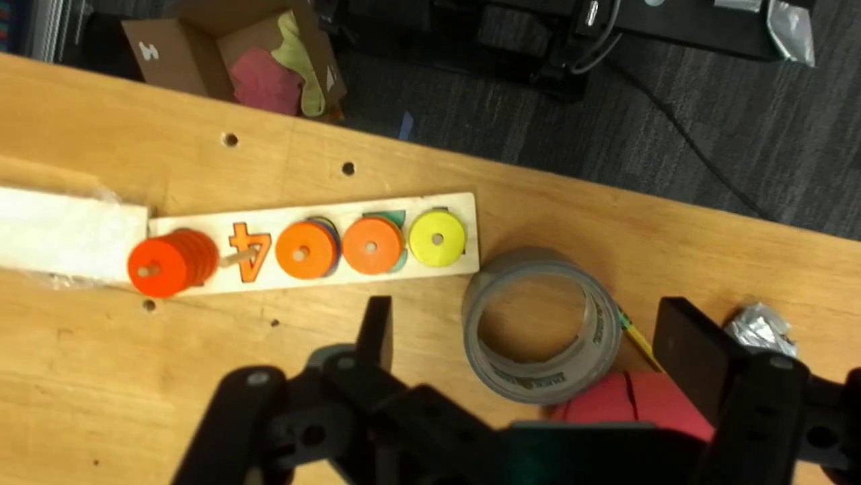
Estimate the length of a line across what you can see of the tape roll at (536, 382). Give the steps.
True span ≈ 8.9 cm
Opposite edges: (493, 390), (579, 268)
Span in pixels = √((579 − 493)² + (390 − 268)²) = 149 px
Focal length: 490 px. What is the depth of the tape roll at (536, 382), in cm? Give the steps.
Distance = focal length × true span / span in pixels = 490 × 8.9 / 149 = 29.3 cm
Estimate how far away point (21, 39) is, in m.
1.11
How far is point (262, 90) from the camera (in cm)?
115.0
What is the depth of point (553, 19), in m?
0.45
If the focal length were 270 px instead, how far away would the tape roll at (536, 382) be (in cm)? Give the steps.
Distance = focal length × true span / span in pixels = 270 × 8.9 / 149 = 16.1 cm
